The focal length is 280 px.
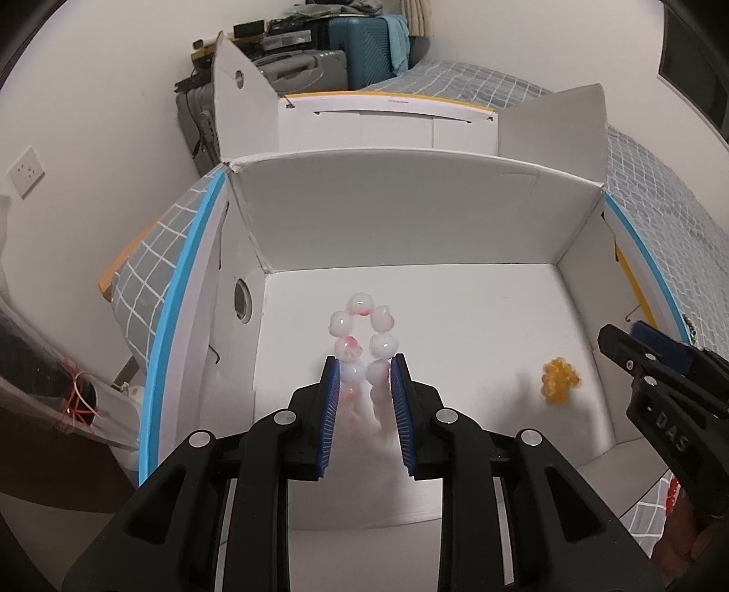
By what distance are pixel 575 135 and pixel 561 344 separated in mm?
230

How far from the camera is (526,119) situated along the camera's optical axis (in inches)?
11.11

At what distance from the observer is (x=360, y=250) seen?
24.4 centimetres

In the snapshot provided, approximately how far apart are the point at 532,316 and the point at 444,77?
2.934 ft

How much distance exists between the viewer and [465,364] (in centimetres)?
21.4

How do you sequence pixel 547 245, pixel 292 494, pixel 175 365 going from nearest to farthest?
pixel 175 365 → pixel 292 494 → pixel 547 245

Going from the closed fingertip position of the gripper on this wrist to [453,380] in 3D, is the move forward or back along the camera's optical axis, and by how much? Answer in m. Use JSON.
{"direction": "forward", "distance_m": 0.077}

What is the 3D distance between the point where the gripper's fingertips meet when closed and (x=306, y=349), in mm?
99

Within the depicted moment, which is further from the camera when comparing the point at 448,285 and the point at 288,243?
the point at 448,285

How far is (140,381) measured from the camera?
28.62 inches

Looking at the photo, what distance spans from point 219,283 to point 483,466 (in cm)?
16.2

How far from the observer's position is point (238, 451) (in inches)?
2.49

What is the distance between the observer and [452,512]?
1.69 inches

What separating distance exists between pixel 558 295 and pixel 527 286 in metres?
0.042

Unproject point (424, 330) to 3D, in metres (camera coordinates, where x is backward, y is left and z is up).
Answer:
(-0.230, -0.052, -0.026)

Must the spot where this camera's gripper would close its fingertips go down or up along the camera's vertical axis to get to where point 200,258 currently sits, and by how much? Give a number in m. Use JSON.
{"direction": "up", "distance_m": 0.056}

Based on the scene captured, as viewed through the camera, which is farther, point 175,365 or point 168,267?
point 168,267

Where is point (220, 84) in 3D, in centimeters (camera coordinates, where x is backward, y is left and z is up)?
(-13.9, 10.3, 15.7)

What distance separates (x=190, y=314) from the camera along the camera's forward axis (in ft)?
0.377

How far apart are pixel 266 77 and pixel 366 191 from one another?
53.4cm

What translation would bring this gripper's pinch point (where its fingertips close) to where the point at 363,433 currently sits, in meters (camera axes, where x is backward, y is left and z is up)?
(-0.053, -0.001, -0.061)

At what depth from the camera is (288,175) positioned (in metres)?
0.174

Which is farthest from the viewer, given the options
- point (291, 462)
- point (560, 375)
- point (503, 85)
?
point (503, 85)

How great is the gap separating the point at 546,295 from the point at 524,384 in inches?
4.20

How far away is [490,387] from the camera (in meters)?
0.203

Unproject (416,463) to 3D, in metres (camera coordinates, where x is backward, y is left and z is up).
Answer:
(-0.061, -0.014, -0.041)
